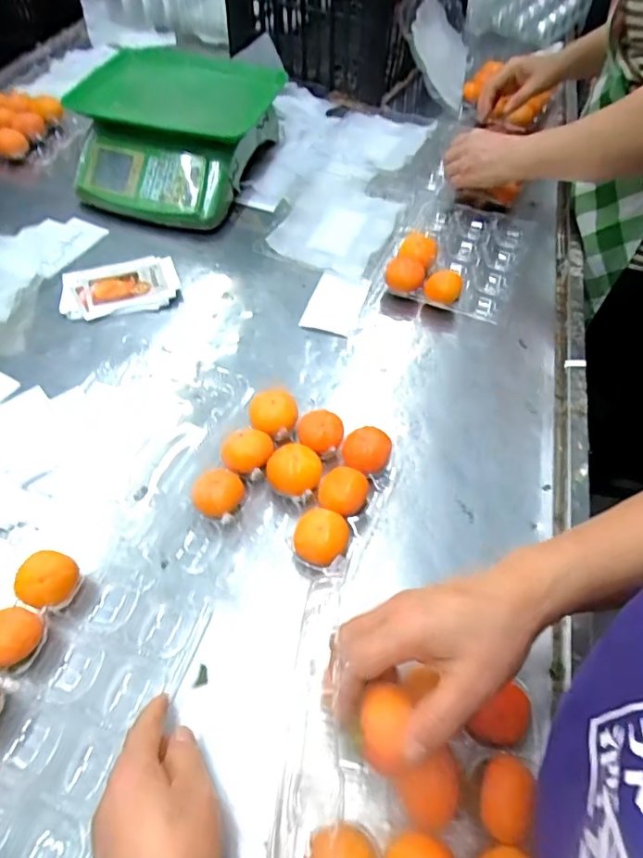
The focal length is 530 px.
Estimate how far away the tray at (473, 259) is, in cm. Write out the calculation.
Endpoints: (393, 235), (517, 272)
True size: about 18.2 cm
Apparent size = sqrt((517 - 393)^2 + (272 - 235)^2) = 129 px
Depth = focal length * true size / apparent size = 530 * 18.2 / 129 = 74.8 cm
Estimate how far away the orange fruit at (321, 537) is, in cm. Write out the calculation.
Endpoints: (320, 507), (320, 568)
True size: about 5.5 cm
Apparent size = 568 - 507 = 61 px
Depth = focal length * true size / apparent size = 530 * 5.5 / 61 = 47.8 cm
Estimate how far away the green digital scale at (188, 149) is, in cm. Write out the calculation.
Endpoints: (62, 105), (273, 105)
True size: about 33.1 cm
Apparent size = 273 - 62 = 211 px
Depth = focal length * true size / apparent size = 530 * 33.1 / 211 = 83.1 cm
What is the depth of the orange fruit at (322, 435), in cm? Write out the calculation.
Endpoints: (296, 432), (343, 432)
True size: about 5.0 cm
Apparent size = 343 - 296 = 47 px
Depth = focal length * true size / apparent size = 530 * 5.0 / 47 = 56.4 cm
